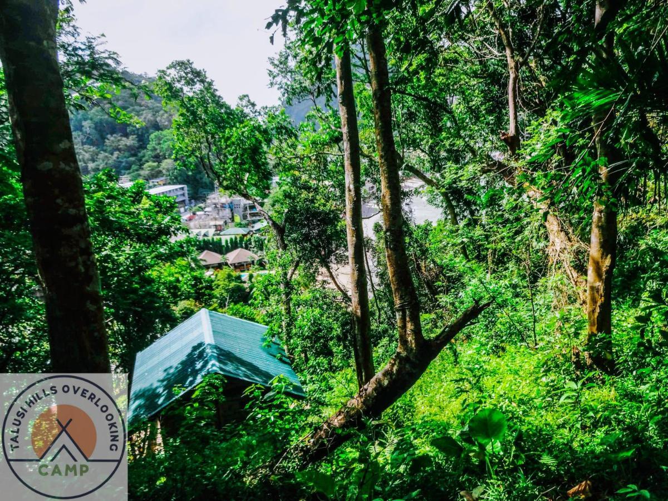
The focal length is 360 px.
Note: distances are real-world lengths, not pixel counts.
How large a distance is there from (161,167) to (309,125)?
172 feet

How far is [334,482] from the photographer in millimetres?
2053

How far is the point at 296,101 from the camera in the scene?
40.0ft

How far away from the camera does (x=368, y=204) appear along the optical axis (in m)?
16.8

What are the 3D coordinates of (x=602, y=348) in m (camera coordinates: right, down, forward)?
(2.65, 0.97, 3.56)

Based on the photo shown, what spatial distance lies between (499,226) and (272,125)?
7.83m

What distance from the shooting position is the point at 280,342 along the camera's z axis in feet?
37.8

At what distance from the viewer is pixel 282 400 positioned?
12.1 feet

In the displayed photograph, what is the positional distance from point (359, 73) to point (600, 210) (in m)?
10.3

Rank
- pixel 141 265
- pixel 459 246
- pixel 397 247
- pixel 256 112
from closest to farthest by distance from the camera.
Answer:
pixel 397 247 < pixel 141 265 < pixel 459 246 < pixel 256 112

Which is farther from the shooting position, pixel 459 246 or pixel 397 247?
pixel 459 246

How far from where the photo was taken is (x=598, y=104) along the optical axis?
1828 mm

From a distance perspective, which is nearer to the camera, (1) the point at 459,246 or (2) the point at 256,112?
(1) the point at 459,246

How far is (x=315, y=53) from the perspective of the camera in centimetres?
251

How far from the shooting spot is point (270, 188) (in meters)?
13.0

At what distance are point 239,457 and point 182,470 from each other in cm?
40

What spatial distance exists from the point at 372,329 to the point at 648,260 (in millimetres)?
8302

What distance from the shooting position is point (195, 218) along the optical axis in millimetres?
58375

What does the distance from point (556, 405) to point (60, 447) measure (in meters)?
3.88

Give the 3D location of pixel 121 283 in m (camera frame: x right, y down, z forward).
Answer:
(-4.30, 0.67, 7.31)

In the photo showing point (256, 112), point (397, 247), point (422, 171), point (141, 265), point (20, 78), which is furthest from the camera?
point (422, 171)

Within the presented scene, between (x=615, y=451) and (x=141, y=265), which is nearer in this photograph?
(x=615, y=451)

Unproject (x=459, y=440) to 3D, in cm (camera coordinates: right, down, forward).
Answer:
(88, 132, 252)
